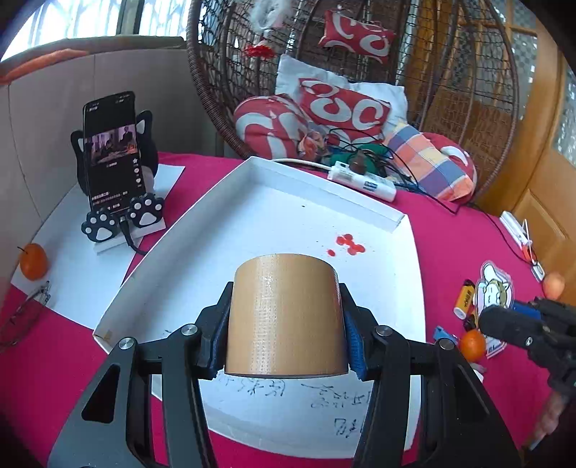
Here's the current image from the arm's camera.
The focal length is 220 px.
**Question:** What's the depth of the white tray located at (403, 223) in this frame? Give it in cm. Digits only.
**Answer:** 29.3

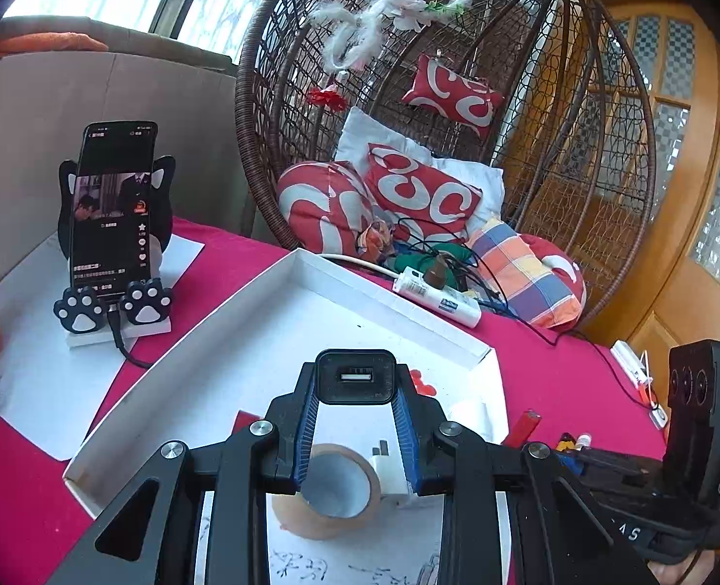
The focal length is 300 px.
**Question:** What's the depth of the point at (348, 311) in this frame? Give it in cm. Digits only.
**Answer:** 33.4

